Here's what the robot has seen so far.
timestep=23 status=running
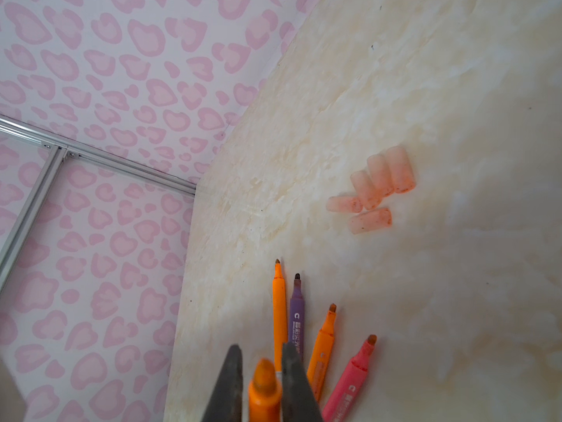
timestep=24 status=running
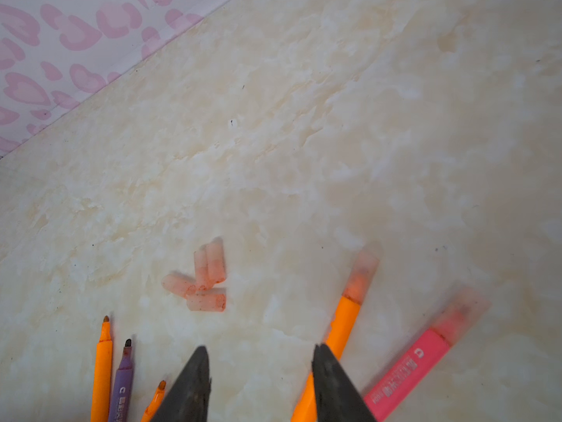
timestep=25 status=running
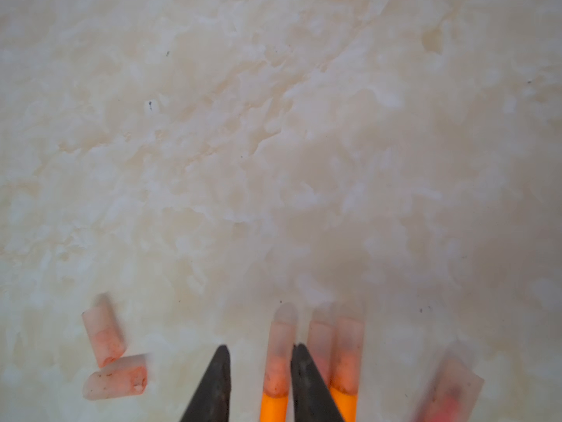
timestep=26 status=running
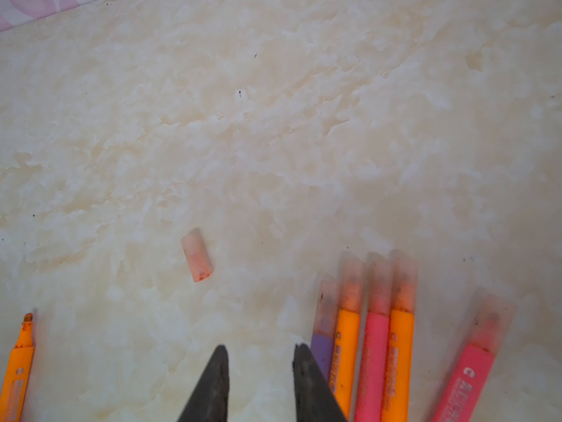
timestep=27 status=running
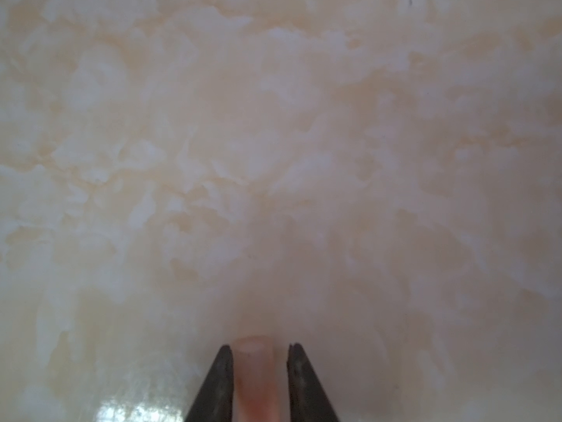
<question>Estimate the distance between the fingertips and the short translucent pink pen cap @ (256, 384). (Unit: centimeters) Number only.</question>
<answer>1.4</answer>
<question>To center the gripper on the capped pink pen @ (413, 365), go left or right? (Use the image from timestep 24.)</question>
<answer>right</answer>
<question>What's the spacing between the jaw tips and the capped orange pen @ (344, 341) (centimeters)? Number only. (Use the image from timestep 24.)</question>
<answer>12.2</answer>
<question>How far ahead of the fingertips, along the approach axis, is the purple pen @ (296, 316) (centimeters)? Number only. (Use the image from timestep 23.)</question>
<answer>13.8</answer>
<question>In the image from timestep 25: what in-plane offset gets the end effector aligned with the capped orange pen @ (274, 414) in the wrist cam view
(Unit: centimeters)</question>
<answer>1.0 right; 7.2 down</answer>
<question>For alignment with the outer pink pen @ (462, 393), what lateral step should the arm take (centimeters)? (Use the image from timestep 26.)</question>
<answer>12.7 right</answer>
